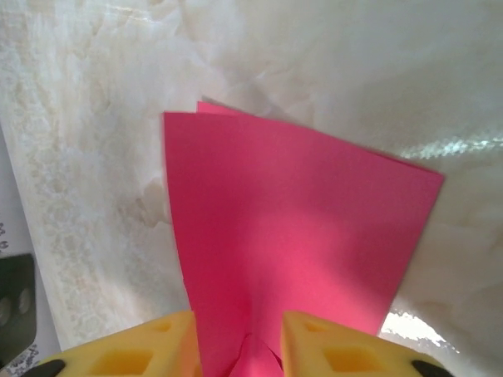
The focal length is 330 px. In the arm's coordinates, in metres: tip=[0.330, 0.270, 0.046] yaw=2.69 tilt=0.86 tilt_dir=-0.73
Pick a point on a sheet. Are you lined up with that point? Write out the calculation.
Sheet: at (295, 241)
Where the gripper would land if lowered straight down: (312, 285)
Gap right in the image ≈ -0.008 m
Gap up in the image ≈ 0.015 m
Image right, in the arm's axes = (cos(yaw), sin(yaw)) = (cos(2.69), sin(2.69)) = (-0.900, 0.436)
Image up, in the arm's axes = (-sin(yaw), cos(yaw)) = (-0.436, -0.900)
Move = gap right * image right + gap up * image up = -0.008 * (-0.900, 0.436) + 0.015 * (-0.436, -0.900) = (0.001, -0.017) m
Target = tip + move = (0.330, 0.270) + (0.001, -0.017) = (0.331, 0.253) m
Distance to move = sqrt(0.001^2 + (-0.017)^2) = 0.017 m
Lined up (within 0.02 m)? 0.017 < 0.02, so yes
